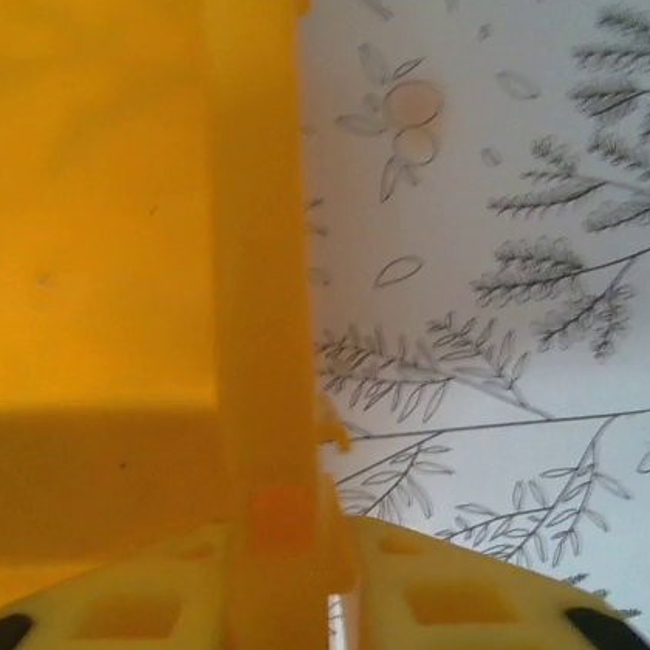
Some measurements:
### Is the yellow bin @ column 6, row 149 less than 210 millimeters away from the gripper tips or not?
yes

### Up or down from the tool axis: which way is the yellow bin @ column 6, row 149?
up

